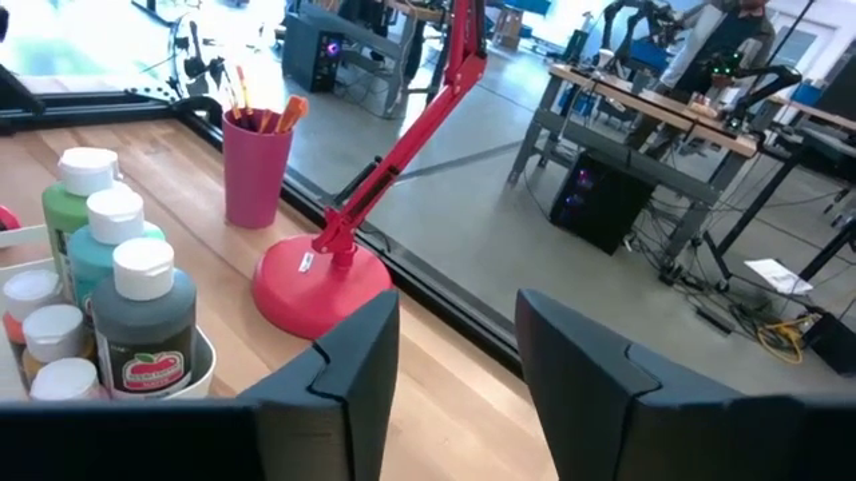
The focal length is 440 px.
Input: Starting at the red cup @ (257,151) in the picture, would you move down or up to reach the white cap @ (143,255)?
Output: Down.
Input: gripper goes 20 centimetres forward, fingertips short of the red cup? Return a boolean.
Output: True
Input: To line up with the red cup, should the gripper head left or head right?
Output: Left.
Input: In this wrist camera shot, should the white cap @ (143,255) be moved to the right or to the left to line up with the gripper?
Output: Right.
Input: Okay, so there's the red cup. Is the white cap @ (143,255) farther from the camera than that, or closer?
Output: Closer.
